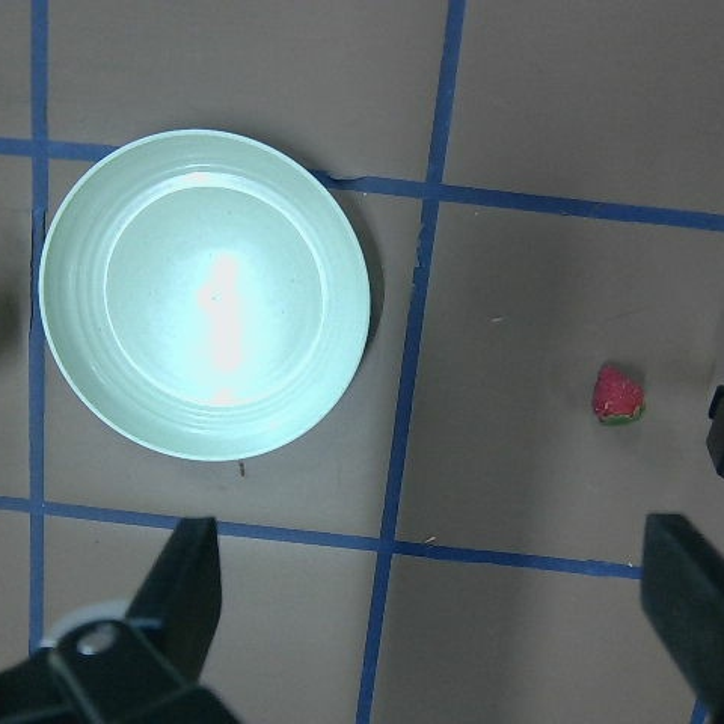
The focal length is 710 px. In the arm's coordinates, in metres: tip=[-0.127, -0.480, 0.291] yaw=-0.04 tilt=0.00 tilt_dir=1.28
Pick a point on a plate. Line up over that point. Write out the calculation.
Plate: pixel (204, 287)
Where the gripper would land: (407, 326)
Offset right in the picture ≈ -0.125 m
Offset up in the picture ≈ 0.027 m
Picture right, in the arm's axes = (cos(yaw), sin(yaw)) = (cos(-0.04), sin(-0.04)) = (0.999, -0.040)
Picture up, in the arm's axes = (-sin(yaw), cos(yaw)) = (0.040, 0.999)
Move = offset right × picture right + offset up × picture up = -0.125 × (0.999, -0.040) + 0.027 × (0.040, 0.999) = (-0.124, 0.032) m
Target = tip + move = (-0.127, -0.480) + (-0.124, 0.032) = (-0.251, -0.448) m
Distance to move = √((-0.124)² + 0.032²) = 0.128 m
Lined up already (within 0.02 m)? 0.128 ≥ 0.02, so no
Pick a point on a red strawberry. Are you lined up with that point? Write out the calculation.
Red strawberry: pixel (619, 395)
Where the gripper would land: (407, 326)
Offset right in the picture ≈ 0.128 m
Offset up in the picture ≈ -0.041 m
Picture right, in the arm's axes = (cos(yaw), sin(yaw)) = (cos(-0.04), sin(-0.04)) = (0.999, -0.040)
Picture up, in the arm's axes = (-sin(yaw), cos(yaw)) = (0.040, 0.999)
Move = offset right × picture right + offset up × picture up = 0.128 × (0.999, -0.040) + (-0.041) × (0.040, 0.999) = (0.126, -0.046) m
Target = tip + move = (-0.127, -0.480) + (0.126, -0.046) = (-0.001, -0.526) m
Distance to move = √(0.126² + (-0.046)²) = 0.134 m
Lined up (within 0.02 m)? 0.134 ≥ 0.02, so no
